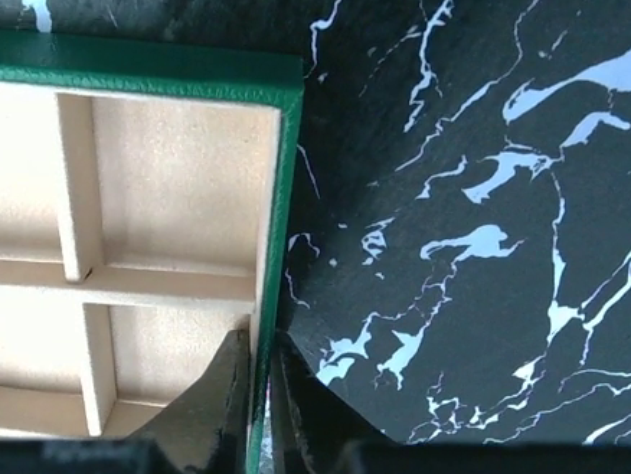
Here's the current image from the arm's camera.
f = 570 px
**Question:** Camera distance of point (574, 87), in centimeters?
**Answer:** Approximately 12.3 cm.

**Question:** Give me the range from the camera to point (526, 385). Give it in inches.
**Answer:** About 6.6 in from the camera.

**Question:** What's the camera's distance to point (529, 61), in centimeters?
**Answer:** The camera is 12.0 cm from point (529, 61).

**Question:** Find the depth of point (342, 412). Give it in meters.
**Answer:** About 0.090 m from the camera.

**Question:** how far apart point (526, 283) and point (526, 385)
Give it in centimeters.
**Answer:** Somewhere around 3.8 cm.

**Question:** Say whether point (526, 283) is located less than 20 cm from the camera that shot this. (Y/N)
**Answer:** Y

